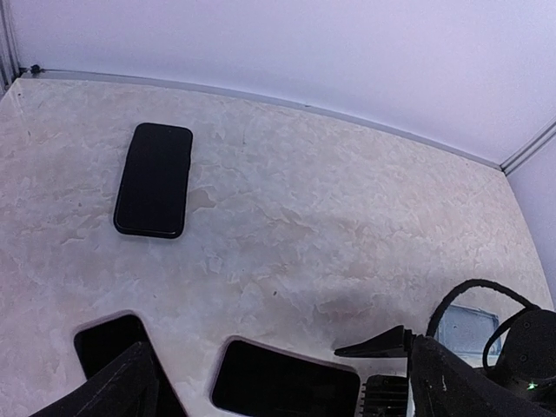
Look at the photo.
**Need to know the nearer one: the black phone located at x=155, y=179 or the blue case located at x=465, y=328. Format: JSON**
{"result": "black phone"}

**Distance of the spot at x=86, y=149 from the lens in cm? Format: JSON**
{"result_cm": 32.1}

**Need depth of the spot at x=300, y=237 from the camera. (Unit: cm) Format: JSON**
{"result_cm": 36.2}

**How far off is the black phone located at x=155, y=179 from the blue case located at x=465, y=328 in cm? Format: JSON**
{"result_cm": 46.5}

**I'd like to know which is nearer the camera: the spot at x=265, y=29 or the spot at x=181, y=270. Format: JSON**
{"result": "spot at x=181, y=270"}

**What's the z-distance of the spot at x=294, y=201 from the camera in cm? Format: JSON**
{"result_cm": 38.5}

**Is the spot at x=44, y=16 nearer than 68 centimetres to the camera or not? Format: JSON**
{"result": true}

